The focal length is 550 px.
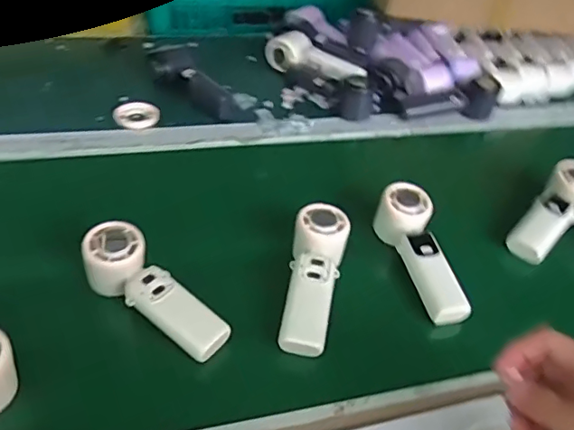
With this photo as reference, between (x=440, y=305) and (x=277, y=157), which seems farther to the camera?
(x=277, y=157)

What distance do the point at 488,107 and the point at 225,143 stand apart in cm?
42.7

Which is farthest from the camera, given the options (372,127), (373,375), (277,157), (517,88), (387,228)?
(517,88)

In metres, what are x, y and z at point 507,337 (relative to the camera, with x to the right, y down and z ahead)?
(0.293, 0.162, 0.723)

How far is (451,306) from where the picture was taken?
55.7cm

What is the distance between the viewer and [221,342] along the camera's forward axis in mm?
500

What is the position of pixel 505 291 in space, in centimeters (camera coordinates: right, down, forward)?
(28.9, 10.1, 72.0)

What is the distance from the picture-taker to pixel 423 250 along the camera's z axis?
59.0 cm

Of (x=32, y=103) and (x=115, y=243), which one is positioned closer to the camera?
(x=115, y=243)

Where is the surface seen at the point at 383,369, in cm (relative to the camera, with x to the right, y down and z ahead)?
(9.7, 15.6, 54.9)

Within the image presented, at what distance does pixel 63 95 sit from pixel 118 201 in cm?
28.4

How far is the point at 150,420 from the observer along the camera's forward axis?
0.500 metres

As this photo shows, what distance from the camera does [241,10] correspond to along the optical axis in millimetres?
1098

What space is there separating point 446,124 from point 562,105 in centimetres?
22.7

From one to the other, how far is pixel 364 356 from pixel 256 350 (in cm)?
11.5

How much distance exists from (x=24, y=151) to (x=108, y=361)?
0.322 m

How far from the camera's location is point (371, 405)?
471 mm

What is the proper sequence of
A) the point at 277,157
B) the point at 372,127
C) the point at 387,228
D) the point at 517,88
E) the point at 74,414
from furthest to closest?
the point at 517,88
the point at 372,127
the point at 277,157
the point at 387,228
the point at 74,414

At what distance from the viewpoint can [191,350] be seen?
0.489m

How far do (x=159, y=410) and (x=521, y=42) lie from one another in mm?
905

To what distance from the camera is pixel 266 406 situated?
0.515 m

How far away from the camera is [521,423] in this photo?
38.1 cm
